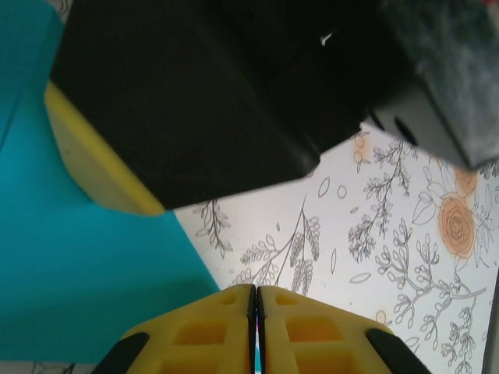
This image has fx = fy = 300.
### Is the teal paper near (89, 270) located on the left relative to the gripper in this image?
yes

